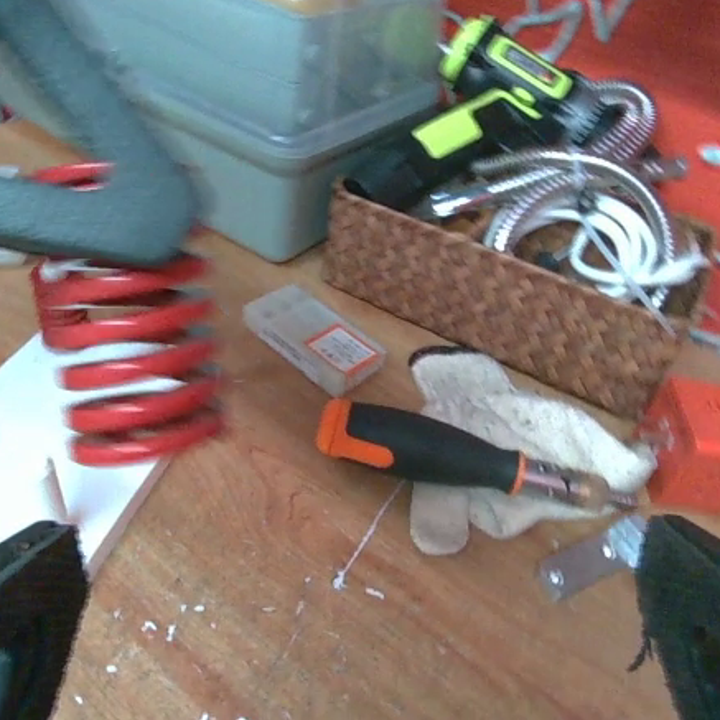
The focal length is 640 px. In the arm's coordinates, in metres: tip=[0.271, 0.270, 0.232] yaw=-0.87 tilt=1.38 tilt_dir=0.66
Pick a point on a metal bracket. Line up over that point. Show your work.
Metal bracket: pixel (585, 562)
Spot straight below the gripper: below the image
Gap right in the image ≈ 0.156 m
Gap up in the image ≈ 0.140 m
Image right, in the arm's axes = (cos(yaw), sin(yaw)) = (cos(-0.87), sin(-0.87)) = (0.645, -0.764)
Image up, in the arm's axes = (-sin(yaw), cos(yaw)) = (0.764, 0.645)
Move = gap right * image right + gap up * image up = 0.156 * (0.645, -0.764) + 0.140 * (0.764, 0.645) = (0.208, -0.029) m
Target = tip + move = (0.271, 0.270) + (0.208, -0.029) = (0.479, 0.241) m
Length of the move = sqrt(0.208^2 + (-0.029)^2) = 0.210 m
Already lined up (within 0.02 m)? 0.210 >= 0.02, so no
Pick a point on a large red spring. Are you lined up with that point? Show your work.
Large red spring: pixel (132, 330)
Spot straight below the gripper: below the image
Gap right in the image ≈ -0.039 m
Gap up in the image ≈ 0.025 m
Image right, in the arm's axes = (cos(yaw), sin(yaw)) = (cos(-0.87), sin(-0.87)) = (0.645, -0.764)
Image up, in the arm's axes = (-sin(yaw), cos(yaw)) = (0.764, 0.645)
Move = gap right * image right + gap up * image up = -0.039 * (0.645, -0.764) + 0.025 * (0.764, 0.645) = (-0.006, 0.046) m
Target = tip + move = (0.271, 0.270) + (-0.006, 0.046) = (0.265, 0.316) m
Length of the move = sqrt((-0.006)^2 + 0.046^2) = 0.046 m
Lined up (within 0.02 m)? 0.046 >= 0.02, so no
